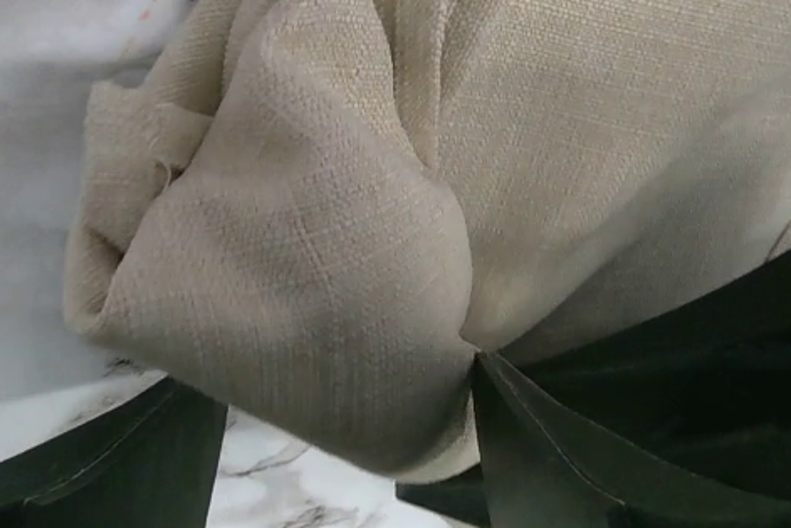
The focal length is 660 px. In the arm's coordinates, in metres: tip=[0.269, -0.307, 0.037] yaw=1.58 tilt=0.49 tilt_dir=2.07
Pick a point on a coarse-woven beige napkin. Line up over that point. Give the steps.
Coarse-woven beige napkin: at (467, 113)
Where the gripper would land: (318, 318)
Offset right in the image ≈ 0.036 m
Offset up in the image ≈ 0.048 m
Image right, in the arm's axes = (cos(yaw), sin(yaw)) = (cos(1.58), sin(1.58)) = (-0.009, 1.000)
Image up, in the arm's axes = (-sin(yaw), cos(yaw)) = (-1.000, -0.009)
Move = offset right × image right + offset up × image up = 0.036 × (-0.009, 1.000) + 0.048 × (-1.000, -0.009) = (-0.048, 0.036) m
New position = tip + move = (0.269, -0.307) + (-0.048, 0.036) = (0.221, -0.271) m
Length of the move = √((-0.048)² + 0.036²) = 0.060 m
Lined up already (within 0.02 m)? 0.060 ≥ 0.02, so no
